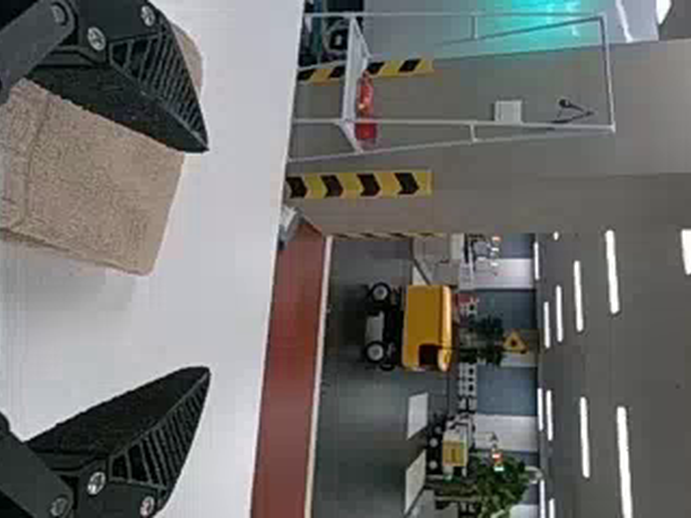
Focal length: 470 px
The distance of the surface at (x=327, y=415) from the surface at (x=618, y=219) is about 2.2 m.
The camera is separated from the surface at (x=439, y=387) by 9.0 m.
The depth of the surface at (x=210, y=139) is 0.5 m.
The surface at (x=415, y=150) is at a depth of 2.3 m.
